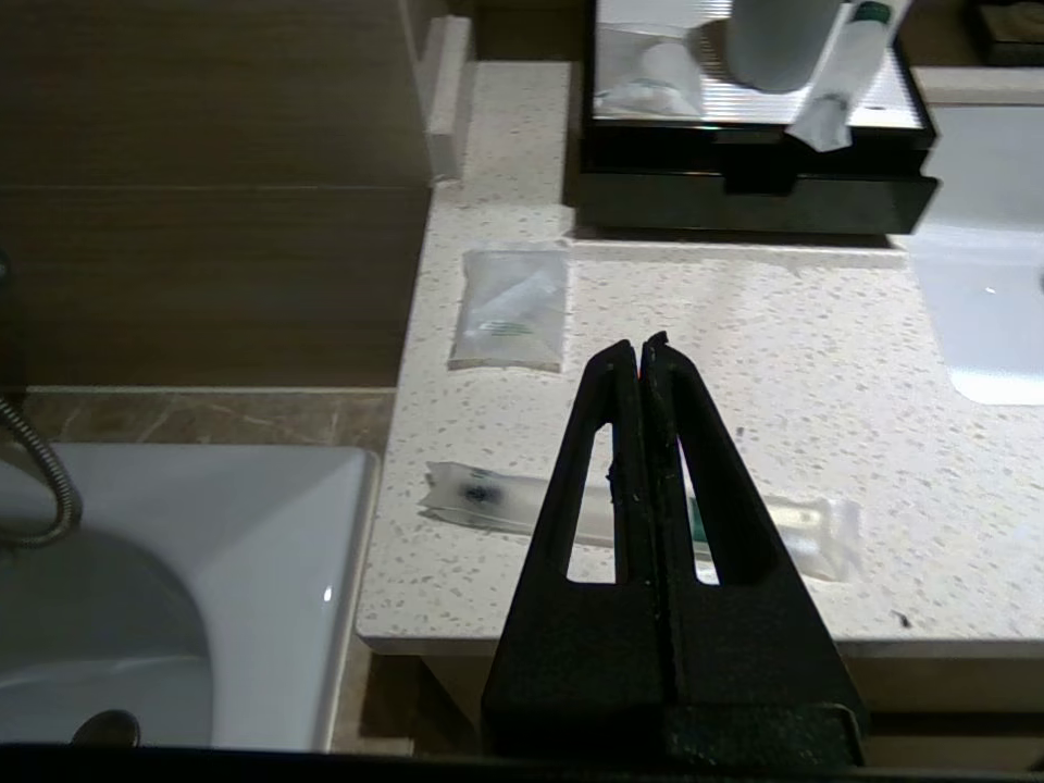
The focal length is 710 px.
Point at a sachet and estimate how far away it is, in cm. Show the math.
Position in the image: (512, 309)
Opposite edges: (460, 306), (565, 313)
Size in pixels = √((565 − 460)² + (313 − 306)²) = 105 px
Actual size ≈ 6.1 cm
Distance = focal length × actual size / size in pixels = 710 × 6.1 / 105 = 41.2 cm
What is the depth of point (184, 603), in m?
0.590
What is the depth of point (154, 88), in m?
0.422
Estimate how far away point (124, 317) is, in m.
0.606
